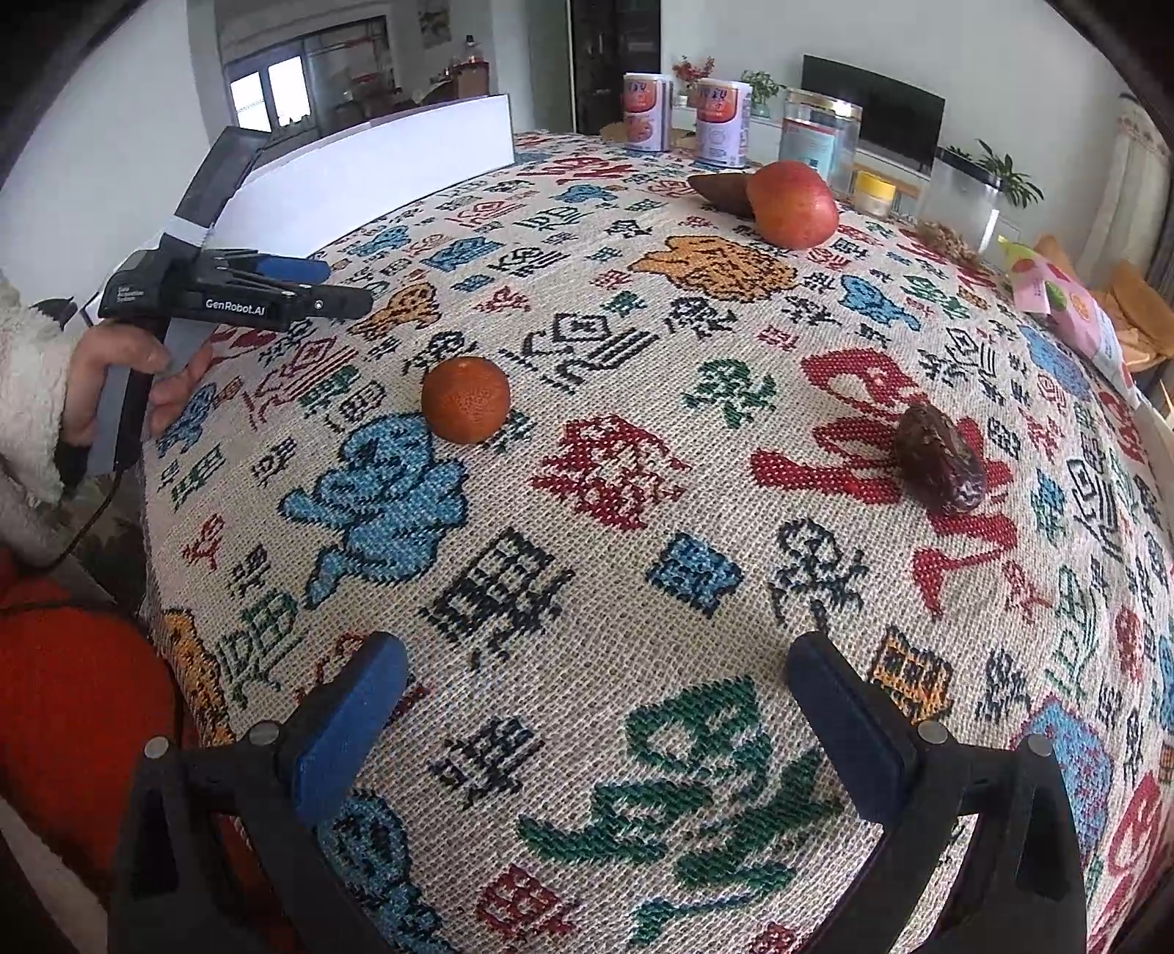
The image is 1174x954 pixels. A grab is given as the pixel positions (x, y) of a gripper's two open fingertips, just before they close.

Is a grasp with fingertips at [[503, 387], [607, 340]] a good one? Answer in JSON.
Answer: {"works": false, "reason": "finger_hits_object"}

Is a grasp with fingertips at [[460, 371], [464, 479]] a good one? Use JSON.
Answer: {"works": true}

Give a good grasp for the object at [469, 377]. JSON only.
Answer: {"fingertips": [[410, 446], [529, 387]]}

